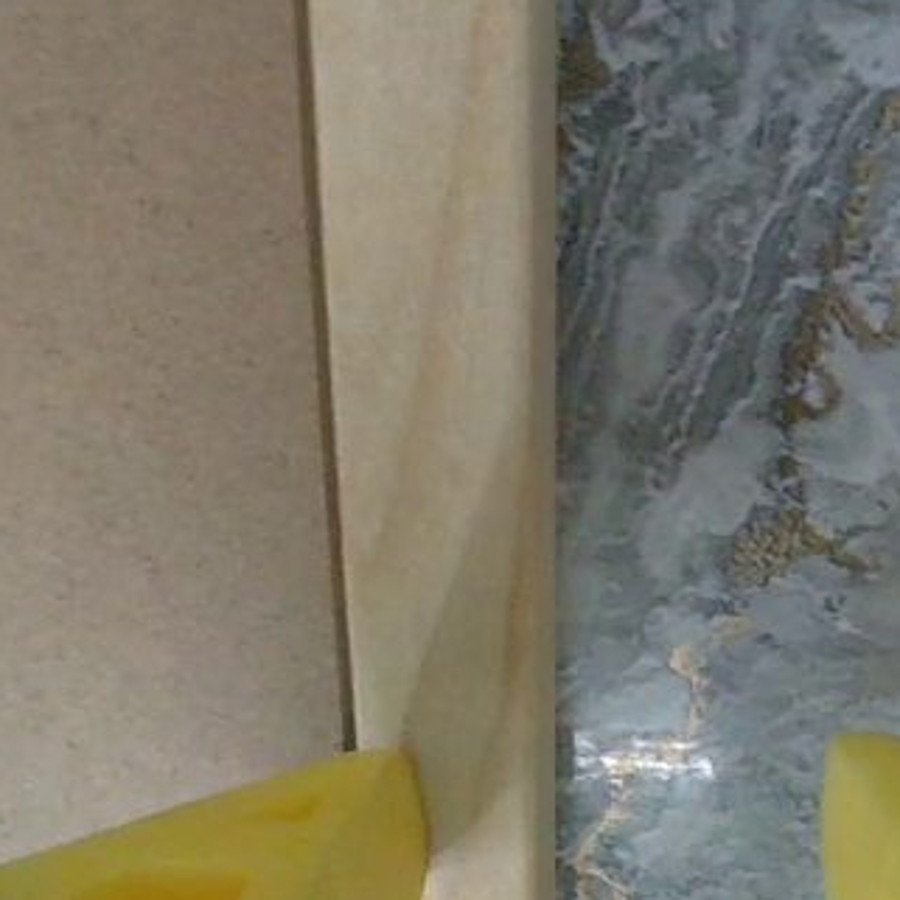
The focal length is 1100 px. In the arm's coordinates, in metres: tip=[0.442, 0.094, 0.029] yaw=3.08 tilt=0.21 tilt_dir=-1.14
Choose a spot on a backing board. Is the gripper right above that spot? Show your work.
Backing board: pixel (15, 323)
Where the gripper would land: (628, 708)
Error right in the picture ~ -0.051 m
Error up in the picture ~ 0.040 m
Picture right, in the arm's axes = (cos(yaw), sin(yaw)) = (cos(3.08), sin(3.08)) = (-0.998, 0.062)
Picture up, in the arm's axes = (-sin(yaw), cos(yaw)) = (-0.062, -0.998)
Move = error right * picture right + error up * picture up = -0.051 * (-0.998, 0.062) + 0.040 * (-0.062, -0.998) = (0.048, -0.043) m
New position = tip + move = (0.442, 0.094) + (0.048, -0.043) = (0.490, 0.051) m
Distance to move = sqrt(0.048**2 + (-0.043)**2) = 0.064 m
Lined up (within 0.02 m)? 0.064 >= 0.02, so no
